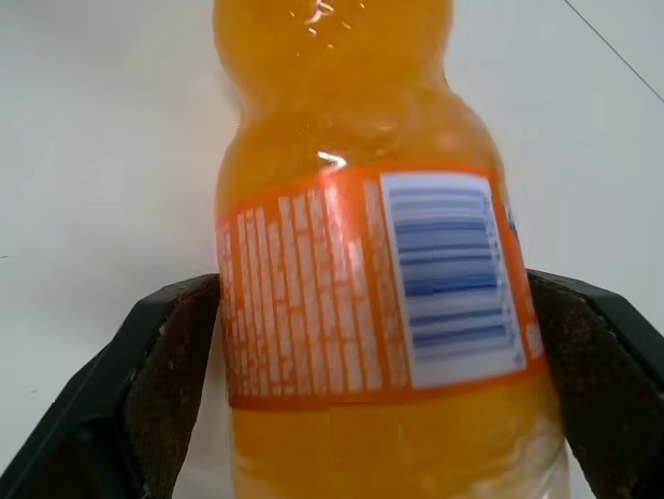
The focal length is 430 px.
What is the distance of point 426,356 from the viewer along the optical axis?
0.067 metres

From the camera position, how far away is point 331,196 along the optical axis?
2.81 inches

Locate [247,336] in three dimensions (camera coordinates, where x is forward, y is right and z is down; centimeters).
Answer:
(7.5, -1.5, 1.5)

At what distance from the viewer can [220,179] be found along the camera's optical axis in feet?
0.272

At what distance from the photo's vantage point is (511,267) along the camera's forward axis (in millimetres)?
79

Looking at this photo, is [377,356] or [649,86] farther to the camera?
[649,86]

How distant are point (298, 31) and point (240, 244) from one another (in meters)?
0.043

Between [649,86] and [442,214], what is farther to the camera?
[649,86]

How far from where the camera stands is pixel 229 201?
0.255 feet

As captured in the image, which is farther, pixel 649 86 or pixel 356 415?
pixel 649 86

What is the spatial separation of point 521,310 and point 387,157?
0.119 ft

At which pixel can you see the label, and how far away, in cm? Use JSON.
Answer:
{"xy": [362, 258], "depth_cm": 7.0}

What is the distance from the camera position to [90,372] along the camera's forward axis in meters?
0.060

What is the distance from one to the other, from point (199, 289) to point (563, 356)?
0.068 metres

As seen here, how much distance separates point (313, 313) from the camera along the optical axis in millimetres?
71

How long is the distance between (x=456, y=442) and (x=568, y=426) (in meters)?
0.023

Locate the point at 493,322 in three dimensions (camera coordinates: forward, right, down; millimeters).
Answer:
(72, 27, 12)

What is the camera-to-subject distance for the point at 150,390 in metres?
0.063
